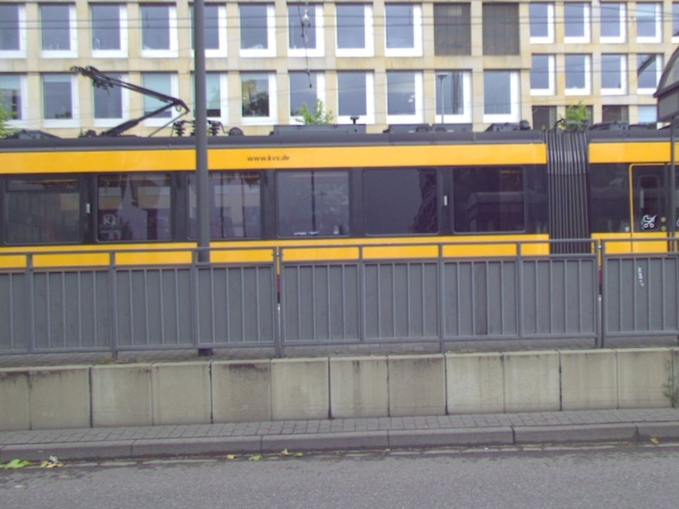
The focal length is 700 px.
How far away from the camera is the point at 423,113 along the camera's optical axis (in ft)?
129

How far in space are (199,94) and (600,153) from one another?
998cm

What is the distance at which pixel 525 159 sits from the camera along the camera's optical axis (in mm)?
13838

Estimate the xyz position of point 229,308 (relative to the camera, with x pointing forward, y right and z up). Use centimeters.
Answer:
(610, -93, -45)

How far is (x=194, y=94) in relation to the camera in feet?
20.4

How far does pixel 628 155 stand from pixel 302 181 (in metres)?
7.19

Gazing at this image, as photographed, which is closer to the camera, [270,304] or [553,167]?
[270,304]

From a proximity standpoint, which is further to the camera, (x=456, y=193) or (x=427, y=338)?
(x=456, y=193)

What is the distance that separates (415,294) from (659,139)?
10.1 m

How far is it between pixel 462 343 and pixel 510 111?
3546cm

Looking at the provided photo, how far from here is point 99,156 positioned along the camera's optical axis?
1405 centimetres

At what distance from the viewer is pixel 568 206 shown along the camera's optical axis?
1398 centimetres

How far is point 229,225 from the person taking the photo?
633 inches

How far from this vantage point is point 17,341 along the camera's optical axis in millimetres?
6100

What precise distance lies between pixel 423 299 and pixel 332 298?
78 cm

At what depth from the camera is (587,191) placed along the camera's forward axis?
14.0 m

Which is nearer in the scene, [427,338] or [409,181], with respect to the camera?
[427,338]

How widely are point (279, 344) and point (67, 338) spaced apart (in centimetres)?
179

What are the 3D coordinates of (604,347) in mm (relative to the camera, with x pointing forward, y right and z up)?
(5977, 2331, -792)

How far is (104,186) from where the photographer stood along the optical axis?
582 inches

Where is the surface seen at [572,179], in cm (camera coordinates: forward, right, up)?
(1391, 476, 148)
